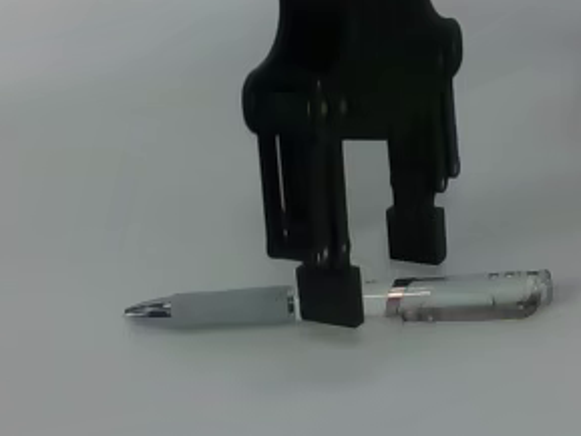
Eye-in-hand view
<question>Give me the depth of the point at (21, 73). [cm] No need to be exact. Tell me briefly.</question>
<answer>That's 54 cm.</answer>
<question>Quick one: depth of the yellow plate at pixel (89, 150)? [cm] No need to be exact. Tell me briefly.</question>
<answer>I can't tell, because I don't see any yellow plate.</answer>
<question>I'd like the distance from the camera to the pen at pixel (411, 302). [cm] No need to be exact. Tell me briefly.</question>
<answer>Depth: 39 cm.</answer>
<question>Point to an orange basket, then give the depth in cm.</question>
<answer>I don't see any orange basket in this image.</answer>
